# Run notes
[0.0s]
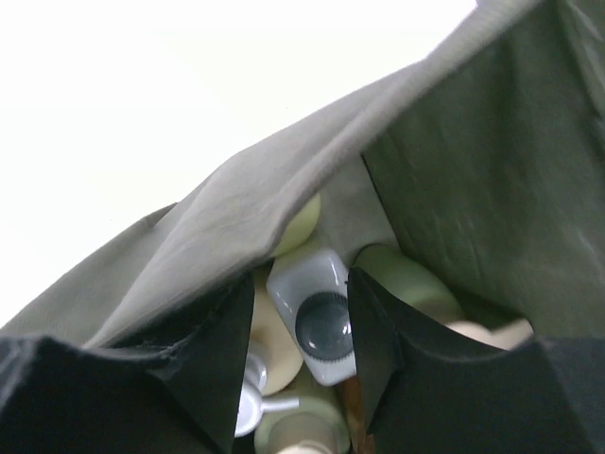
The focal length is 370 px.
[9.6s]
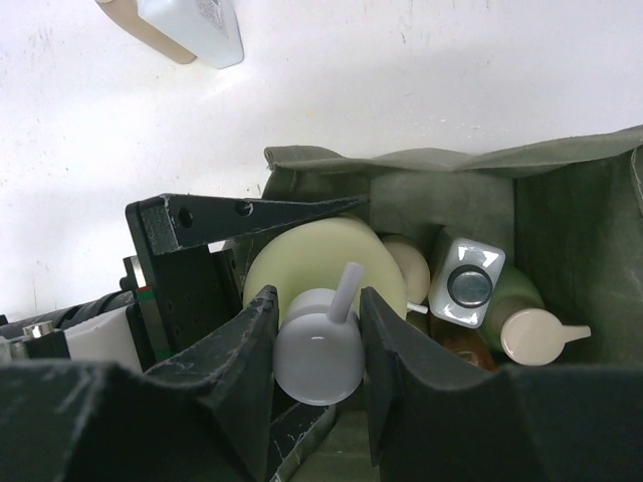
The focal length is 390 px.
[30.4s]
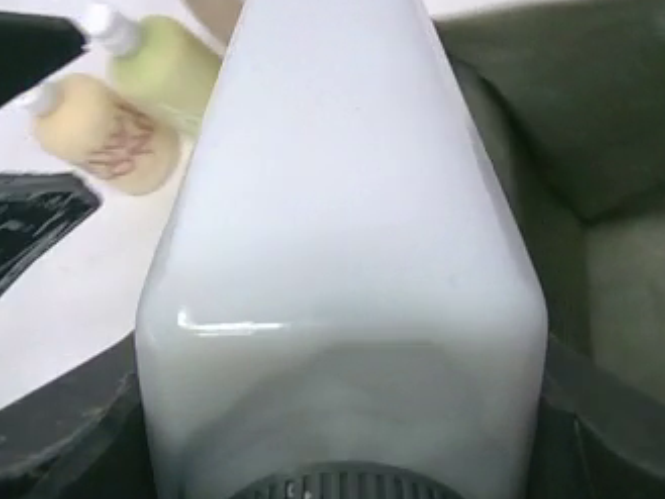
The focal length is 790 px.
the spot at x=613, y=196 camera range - 498 mm.
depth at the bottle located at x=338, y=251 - 87 mm.
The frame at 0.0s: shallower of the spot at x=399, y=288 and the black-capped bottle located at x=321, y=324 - The black-capped bottle located at x=321, y=324.
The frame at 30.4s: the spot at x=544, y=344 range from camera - 88 mm.
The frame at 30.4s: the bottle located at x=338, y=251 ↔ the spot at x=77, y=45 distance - 240 mm.
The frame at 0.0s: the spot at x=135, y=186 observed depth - 356 mm.
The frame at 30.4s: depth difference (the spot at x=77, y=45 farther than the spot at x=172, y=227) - 197 mm.
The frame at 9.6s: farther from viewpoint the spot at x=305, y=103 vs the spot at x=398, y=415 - The spot at x=305, y=103.
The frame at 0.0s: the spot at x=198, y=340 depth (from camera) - 77 mm.
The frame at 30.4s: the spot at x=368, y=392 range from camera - 84 mm.
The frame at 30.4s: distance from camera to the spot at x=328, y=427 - 85 mm.
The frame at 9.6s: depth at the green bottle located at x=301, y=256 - 173 mm.
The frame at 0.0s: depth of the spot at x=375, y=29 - 340 mm.
